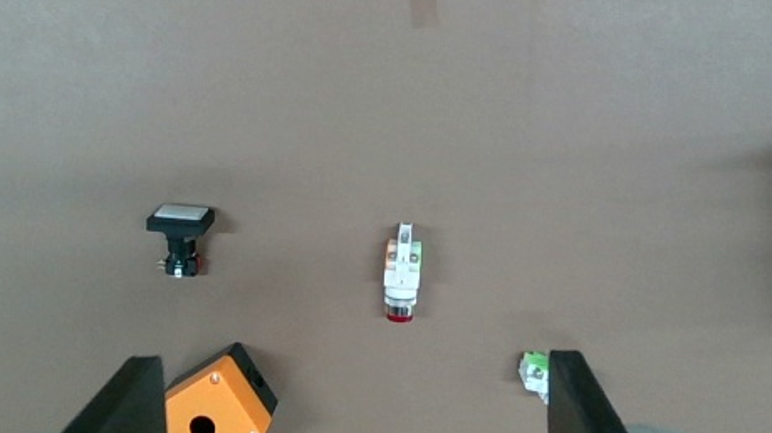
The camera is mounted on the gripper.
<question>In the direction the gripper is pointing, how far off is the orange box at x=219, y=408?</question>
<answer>35.1 cm.</answer>
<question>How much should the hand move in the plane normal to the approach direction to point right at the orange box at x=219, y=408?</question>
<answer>Left by 14.0 cm, then down by 20.4 cm.</answer>
